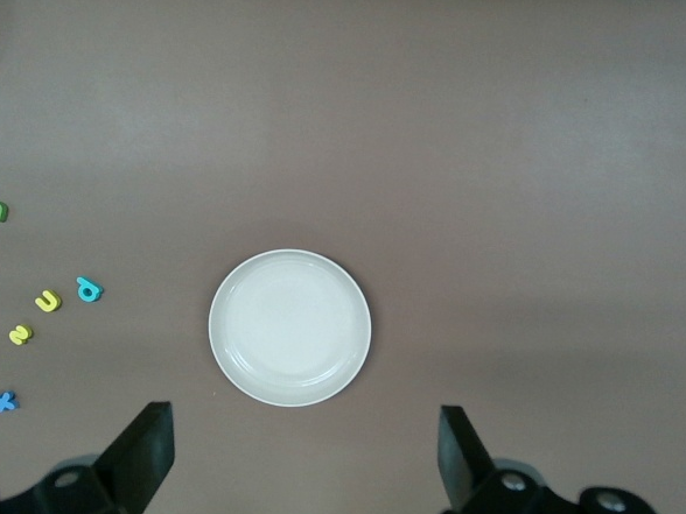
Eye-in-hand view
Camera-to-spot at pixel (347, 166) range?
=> roughly 21.4 inches
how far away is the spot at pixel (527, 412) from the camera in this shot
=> roughly 22.9 inches
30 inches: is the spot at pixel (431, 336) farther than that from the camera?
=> no
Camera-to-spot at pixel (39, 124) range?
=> roughly 21.5 inches
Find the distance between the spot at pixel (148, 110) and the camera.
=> roughly 21.3 inches
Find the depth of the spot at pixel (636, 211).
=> roughly 21.4 inches
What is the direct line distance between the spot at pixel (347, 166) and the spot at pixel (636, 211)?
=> roughly 14.0 inches
